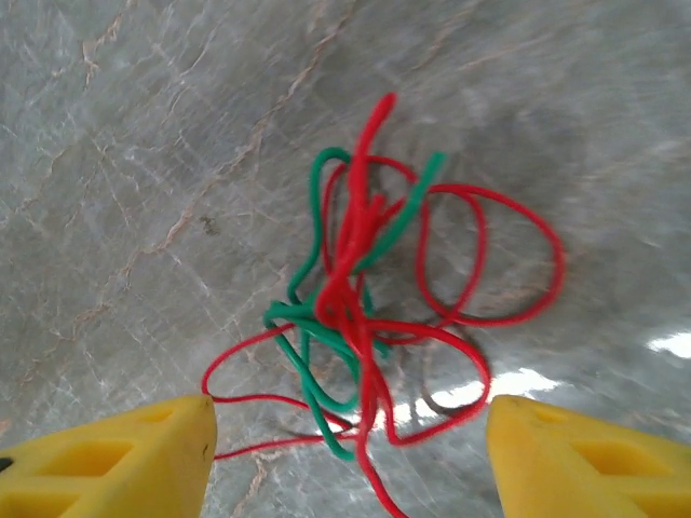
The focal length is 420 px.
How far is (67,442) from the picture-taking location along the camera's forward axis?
0.228ft

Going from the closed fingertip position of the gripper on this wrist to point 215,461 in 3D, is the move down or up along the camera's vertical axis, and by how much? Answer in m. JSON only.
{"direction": "down", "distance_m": 0.049}

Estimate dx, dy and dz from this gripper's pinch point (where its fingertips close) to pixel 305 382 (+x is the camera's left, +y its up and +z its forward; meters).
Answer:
(0.014, -0.004, 0.036)

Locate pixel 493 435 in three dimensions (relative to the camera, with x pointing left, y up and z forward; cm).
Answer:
(-3.1, -3.9, 9.0)

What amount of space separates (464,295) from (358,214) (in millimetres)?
45

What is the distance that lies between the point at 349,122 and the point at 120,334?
0.130 m

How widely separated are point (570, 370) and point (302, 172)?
96mm

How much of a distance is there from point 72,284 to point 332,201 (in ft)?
0.414

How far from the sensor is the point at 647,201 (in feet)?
0.329

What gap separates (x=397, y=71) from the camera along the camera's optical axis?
114 mm

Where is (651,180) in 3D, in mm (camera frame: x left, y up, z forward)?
(-72, 18, 99)

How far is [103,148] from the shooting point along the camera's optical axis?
15.6cm

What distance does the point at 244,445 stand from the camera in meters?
0.163

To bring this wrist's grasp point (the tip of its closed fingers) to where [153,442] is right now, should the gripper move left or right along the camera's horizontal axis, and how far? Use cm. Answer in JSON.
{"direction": "left", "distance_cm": 3.3}

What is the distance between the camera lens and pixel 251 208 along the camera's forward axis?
5.48 inches

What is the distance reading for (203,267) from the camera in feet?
0.497

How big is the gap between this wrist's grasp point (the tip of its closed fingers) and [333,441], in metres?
0.047

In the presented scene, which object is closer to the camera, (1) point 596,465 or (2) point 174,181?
(1) point 596,465

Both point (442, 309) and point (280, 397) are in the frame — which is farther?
point (280, 397)

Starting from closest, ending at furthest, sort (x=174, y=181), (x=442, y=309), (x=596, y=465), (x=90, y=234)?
(x=596, y=465) → (x=442, y=309) → (x=174, y=181) → (x=90, y=234)

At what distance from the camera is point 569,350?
0.114 meters

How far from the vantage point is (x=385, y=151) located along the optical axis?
120 mm

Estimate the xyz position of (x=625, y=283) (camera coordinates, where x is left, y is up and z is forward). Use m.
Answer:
(-0.070, -0.007, 0.106)

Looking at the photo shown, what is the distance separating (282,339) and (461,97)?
8.5cm

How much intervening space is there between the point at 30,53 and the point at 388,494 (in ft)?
0.674

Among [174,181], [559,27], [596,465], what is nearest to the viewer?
[596,465]
